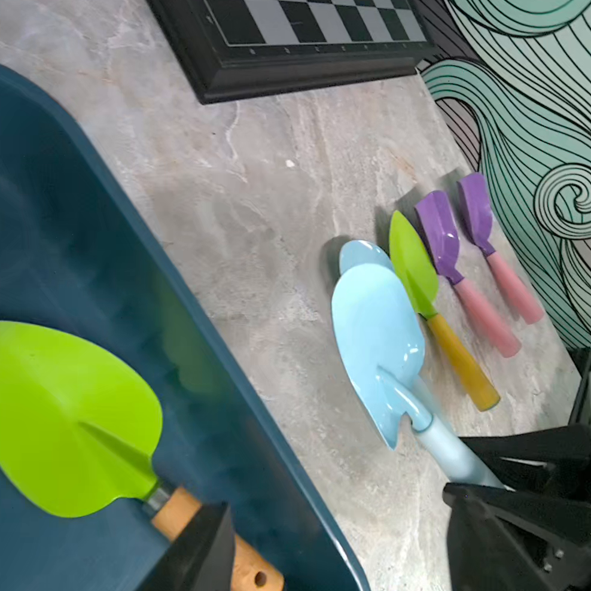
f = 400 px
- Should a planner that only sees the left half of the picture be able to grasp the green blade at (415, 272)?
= no
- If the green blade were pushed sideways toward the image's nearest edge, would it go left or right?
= right
